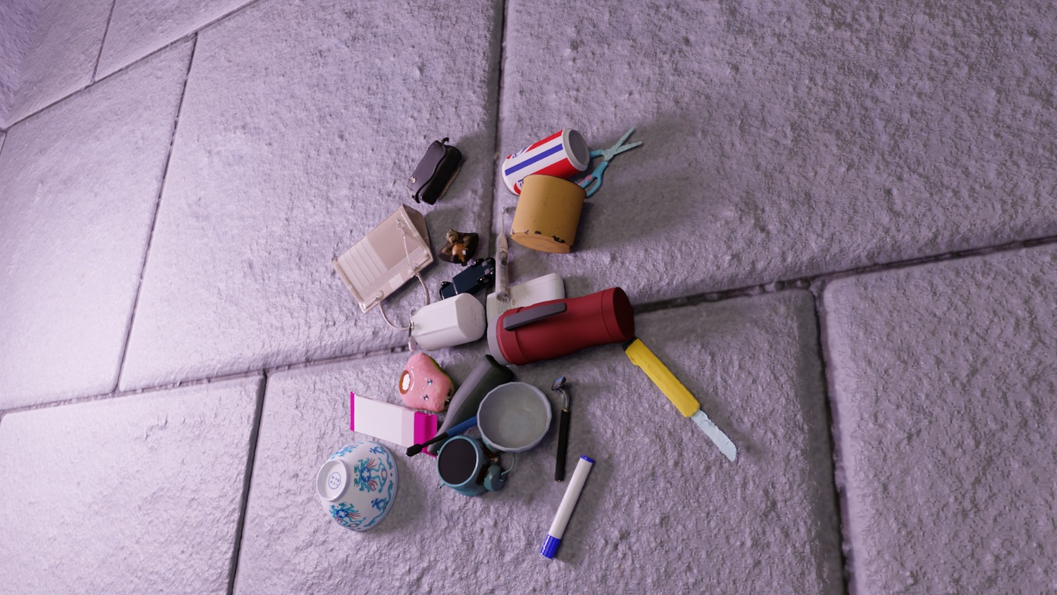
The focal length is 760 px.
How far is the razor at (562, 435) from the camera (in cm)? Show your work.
Edge pixels: (560, 377), (564, 480)
Actual size parallel to the image plane ≈ 14.5 cm
Size in pixels = sqrt((564 - 560)^2 + (480 - 377)^2) = 103 px
Distance from the camera = focal length * actual size / size in pixels = 760 * 14.5 / 103 = 107.0 cm
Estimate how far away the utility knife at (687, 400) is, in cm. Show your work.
Edge pixels: (628, 342), (736, 455)
Actual size parallel to the image plane ≈ 20.5 cm
Size in pixels = sqrt((736 - 628)^2 + (455 - 342)^2) = 156 px
Distance from the camera = focal length * actual size / size in pixels = 760 * 20.5 / 156 = 99.9 cm
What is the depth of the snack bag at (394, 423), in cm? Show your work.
Edge pixels: (350, 410), (436, 433)
Actual size parallel to the image plane ≈ 14.4 cm
Size in pixels = sqrt((436 - 350)^2 + (433 - 410)^2) = 89 px
Distance from the camera = focal length * actual size / size in pixels = 760 * 14.4 / 89 = 123.0 cm
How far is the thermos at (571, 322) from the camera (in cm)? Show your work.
Edge pixels: (488, 343), (634, 312)
Actual size parallel to the image plane ≈ 21.0 cm
Size in pixels = sqrt((634 - 488)^2 + (343 - 312)^2) = 149 px
Distance from the camera = focal length * actual size / size in pixels = 760 * 21.0 / 149 = 107.1 cm
